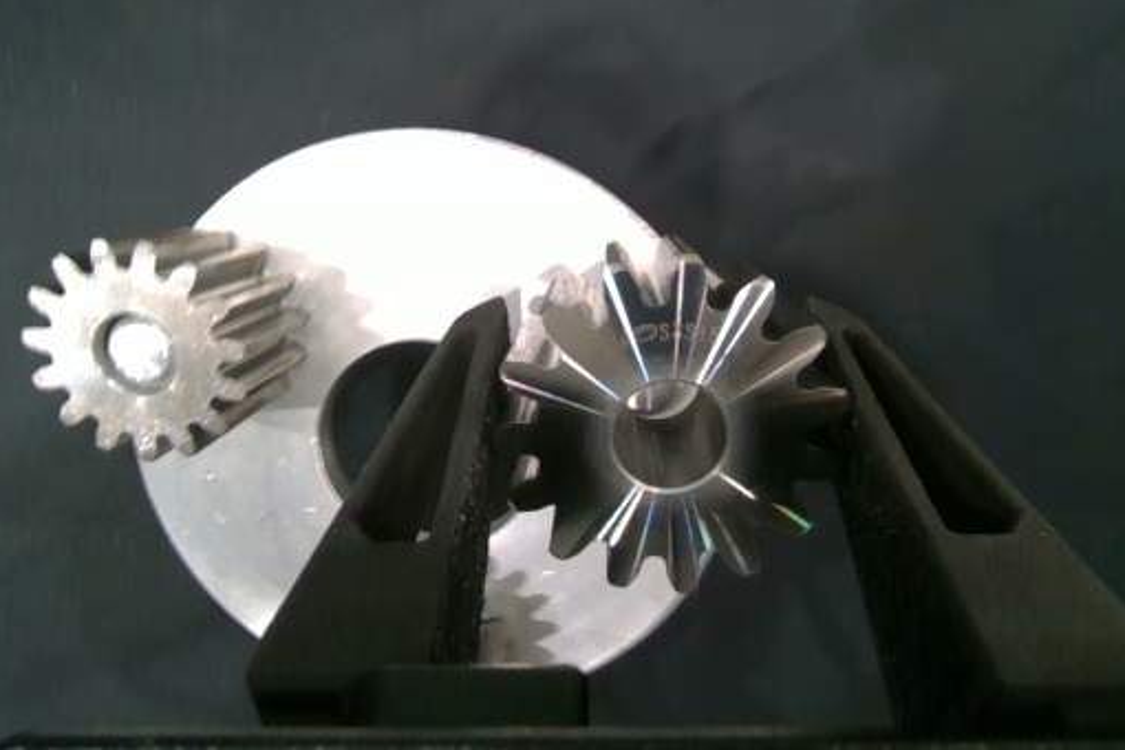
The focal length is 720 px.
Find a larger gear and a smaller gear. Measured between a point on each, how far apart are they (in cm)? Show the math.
Larger gear: pixel (669, 411), depth ~ 9.8 cm
Smaller gear: pixel (164, 340), depth ~ 12.6 cm
Difference in the image plane ~ 8.7 cm
Depth difference = 12.6 - 9.8 = 2.8 cm
Total distance = sqrt(difference in the image plane**2 + depth difference**2) = sqrt(8.7**2 + 2.8**2) = 9.1 cm
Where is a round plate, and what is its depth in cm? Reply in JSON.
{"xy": [418, 221], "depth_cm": 14.0}
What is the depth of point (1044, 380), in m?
0.160
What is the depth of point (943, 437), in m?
0.089
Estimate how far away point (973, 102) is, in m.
0.146
